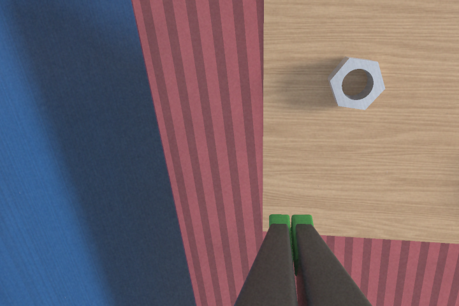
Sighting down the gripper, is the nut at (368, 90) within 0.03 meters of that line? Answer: no
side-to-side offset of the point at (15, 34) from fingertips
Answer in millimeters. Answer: Roughly 269 millimeters left for the point at (15, 34).
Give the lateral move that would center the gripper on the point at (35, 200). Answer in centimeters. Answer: I'd say 26 centimeters left.
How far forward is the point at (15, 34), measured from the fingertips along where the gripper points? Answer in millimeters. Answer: That'd be 218 millimeters.
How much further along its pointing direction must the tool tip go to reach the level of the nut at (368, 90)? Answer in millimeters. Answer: Looks like 102 millimeters.
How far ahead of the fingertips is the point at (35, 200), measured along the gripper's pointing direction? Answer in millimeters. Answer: 144 millimeters.
